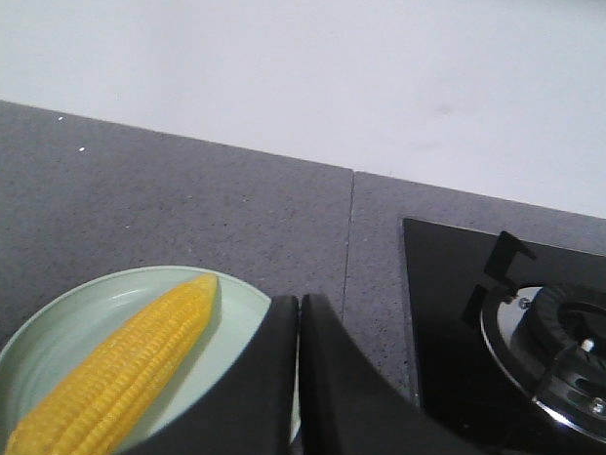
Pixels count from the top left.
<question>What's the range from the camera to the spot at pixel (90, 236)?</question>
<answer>44.4 centimeters.</answer>
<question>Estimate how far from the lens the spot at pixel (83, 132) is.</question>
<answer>59.4 centimeters.</answer>
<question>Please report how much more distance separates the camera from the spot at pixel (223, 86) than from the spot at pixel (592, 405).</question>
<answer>23.8 centimeters.</answer>
